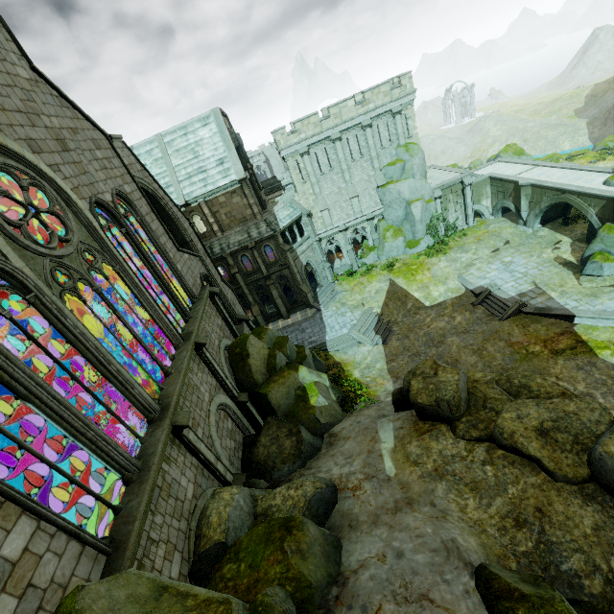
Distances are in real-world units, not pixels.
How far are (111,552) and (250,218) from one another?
88.3 feet

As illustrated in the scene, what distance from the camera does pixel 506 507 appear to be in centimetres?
942

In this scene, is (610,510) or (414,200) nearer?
(610,510)

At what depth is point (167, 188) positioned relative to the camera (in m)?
28.5

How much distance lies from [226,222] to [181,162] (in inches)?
258

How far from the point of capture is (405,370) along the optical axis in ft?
77.4

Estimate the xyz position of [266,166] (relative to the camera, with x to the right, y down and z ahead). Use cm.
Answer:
(-890, -3067, 6700)

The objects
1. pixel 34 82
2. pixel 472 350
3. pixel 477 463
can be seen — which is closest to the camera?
pixel 477 463

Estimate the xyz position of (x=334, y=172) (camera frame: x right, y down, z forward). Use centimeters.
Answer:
(282, -1389, 3162)

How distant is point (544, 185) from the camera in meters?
27.5

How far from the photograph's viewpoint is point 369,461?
41.0 ft

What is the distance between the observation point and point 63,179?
36.3 feet

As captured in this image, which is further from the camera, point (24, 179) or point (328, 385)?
point (328, 385)

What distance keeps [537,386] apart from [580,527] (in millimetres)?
5062

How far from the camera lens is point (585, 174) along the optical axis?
87.5 feet

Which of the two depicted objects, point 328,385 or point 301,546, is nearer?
point 301,546

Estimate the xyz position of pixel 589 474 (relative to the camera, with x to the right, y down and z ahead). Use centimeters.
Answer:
(849, 503, 923)

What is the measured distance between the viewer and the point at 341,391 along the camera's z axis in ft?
71.0

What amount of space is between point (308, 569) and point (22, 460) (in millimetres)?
22135

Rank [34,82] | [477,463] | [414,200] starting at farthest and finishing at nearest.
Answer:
[414,200], [34,82], [477,463]

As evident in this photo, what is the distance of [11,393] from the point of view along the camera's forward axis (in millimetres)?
6848

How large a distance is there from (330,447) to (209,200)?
23840 millimetres

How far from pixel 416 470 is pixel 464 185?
31953mm
